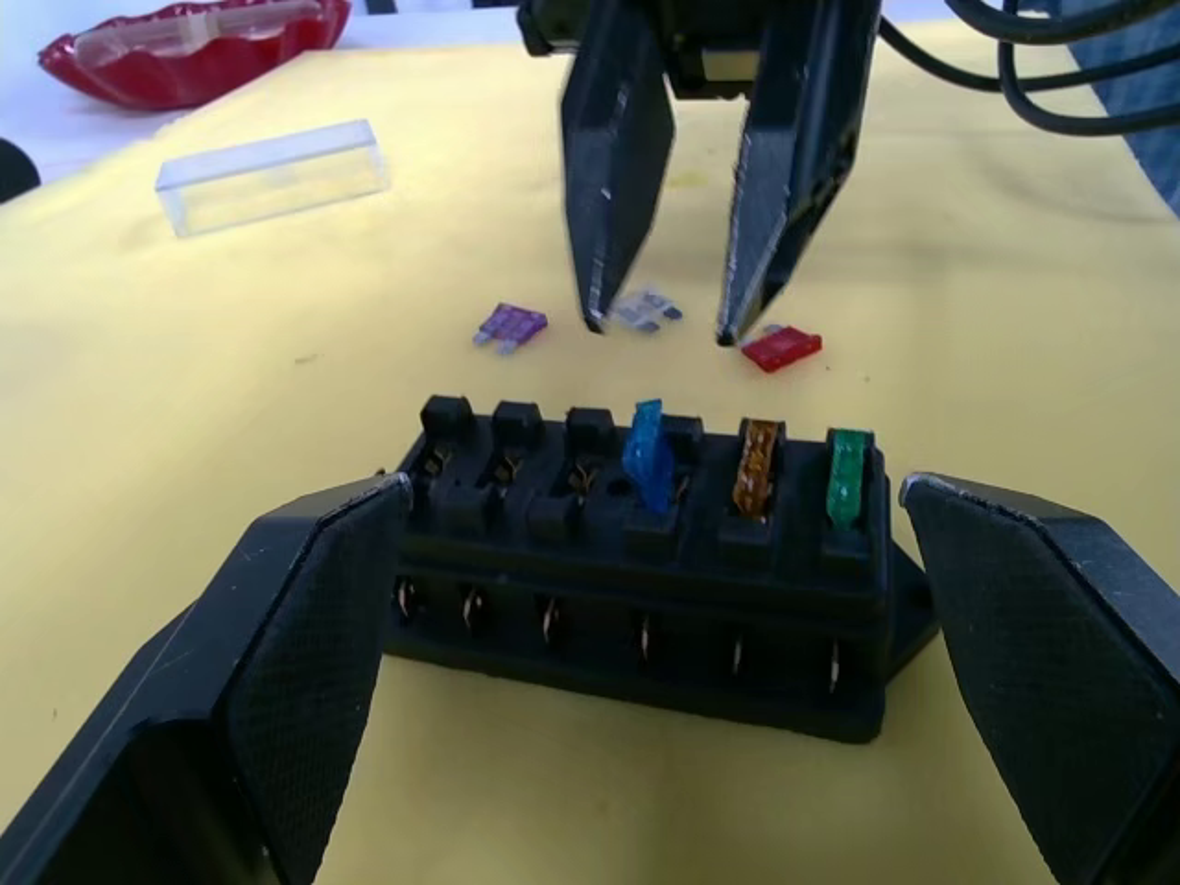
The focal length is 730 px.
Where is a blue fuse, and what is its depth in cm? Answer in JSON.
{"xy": [646, 452], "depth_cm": 13.3}
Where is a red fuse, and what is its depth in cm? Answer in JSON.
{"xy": [780, 349], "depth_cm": 20.9}
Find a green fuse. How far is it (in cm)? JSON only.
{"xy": [850, 443], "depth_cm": 12.7}
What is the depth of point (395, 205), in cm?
33.4
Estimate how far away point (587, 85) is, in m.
0.132
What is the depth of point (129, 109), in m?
0.586
